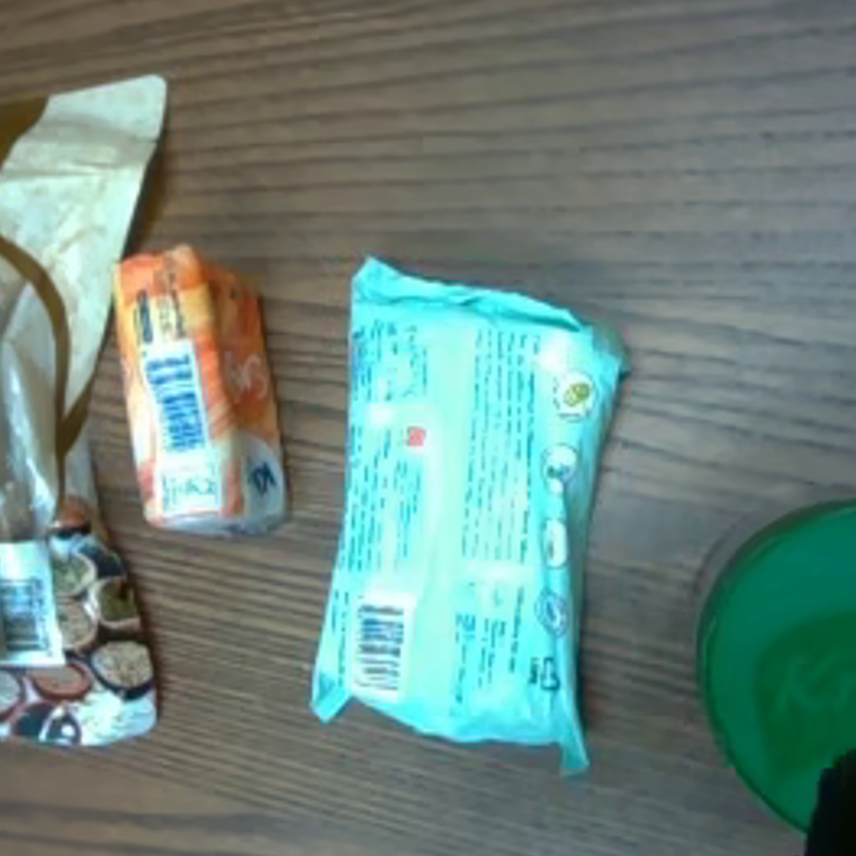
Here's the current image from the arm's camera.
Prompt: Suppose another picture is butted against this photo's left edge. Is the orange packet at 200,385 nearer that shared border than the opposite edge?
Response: yes

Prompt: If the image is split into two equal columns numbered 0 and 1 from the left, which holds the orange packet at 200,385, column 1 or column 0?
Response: column 0

